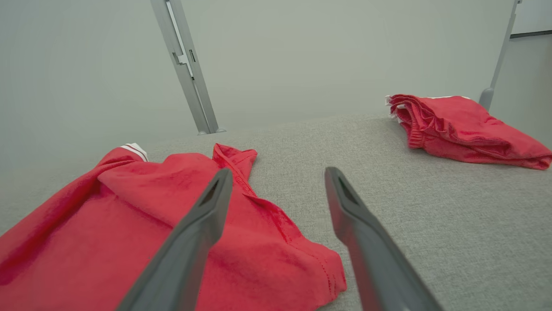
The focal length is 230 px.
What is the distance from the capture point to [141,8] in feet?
2.010

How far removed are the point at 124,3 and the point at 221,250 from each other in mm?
747

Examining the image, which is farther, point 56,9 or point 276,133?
point 56,9

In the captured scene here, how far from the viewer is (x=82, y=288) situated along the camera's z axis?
0.586 ft

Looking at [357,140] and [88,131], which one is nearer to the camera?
[357,140]

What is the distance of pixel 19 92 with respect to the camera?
69.7 cm

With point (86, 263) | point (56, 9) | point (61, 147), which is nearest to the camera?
point (86, 263)

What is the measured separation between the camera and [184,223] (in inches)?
2.98

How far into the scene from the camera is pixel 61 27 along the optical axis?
24.40 inches

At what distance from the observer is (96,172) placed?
0.263 m

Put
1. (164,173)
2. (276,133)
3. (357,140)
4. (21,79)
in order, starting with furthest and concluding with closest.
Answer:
(21,79) → (276,133) → (357,140) → (164,173)

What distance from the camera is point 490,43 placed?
28.08 inches

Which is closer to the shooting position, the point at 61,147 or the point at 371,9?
the point at 371,9

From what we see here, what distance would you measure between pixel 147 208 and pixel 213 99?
592 mm

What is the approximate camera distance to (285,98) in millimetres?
765

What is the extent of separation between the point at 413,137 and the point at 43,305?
1.347 ft

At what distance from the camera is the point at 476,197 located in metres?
0.238

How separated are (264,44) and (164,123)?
0.425 metres

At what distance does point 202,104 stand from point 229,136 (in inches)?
15.25

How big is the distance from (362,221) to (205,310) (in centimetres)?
15.1

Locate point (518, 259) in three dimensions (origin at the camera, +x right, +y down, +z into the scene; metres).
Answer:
(0.195, 0.083, 0.179)

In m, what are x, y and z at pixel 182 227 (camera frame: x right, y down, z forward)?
(-0.030, 0.023, 0.074)

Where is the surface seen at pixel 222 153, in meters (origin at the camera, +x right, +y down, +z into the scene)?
(-0.076, -0.002, 0.329)
